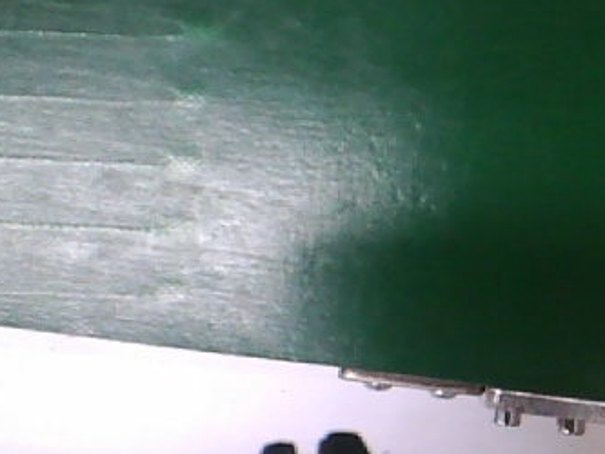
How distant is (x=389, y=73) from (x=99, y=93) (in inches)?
2.64

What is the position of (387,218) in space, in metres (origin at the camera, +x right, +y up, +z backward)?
(0.019, 0.002, -0.204)

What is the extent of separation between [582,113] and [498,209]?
0.028 meters

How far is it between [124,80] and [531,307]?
0.349 feet

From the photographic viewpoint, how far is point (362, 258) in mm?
204

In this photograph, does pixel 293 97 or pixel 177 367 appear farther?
pixel 177 367

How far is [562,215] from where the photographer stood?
0.201 meters

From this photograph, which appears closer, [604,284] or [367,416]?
[604,284]

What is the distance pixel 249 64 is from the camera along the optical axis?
0.678 feet

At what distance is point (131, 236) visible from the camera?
20.8 centimetres

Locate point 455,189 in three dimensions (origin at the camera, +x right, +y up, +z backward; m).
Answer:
(0.034, 0.008, -0.202)

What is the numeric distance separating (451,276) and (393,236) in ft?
0.052

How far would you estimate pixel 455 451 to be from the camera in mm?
270

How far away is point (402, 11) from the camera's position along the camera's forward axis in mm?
204

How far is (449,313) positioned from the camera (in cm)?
20.2

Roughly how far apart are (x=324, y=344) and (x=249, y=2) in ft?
0.262

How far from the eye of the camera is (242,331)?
0.206m

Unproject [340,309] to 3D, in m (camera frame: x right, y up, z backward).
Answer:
(0.009, -0.019, -0.204)

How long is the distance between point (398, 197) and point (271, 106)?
36 mm

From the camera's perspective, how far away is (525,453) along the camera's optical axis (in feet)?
0.880

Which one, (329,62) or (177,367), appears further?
(177,367)
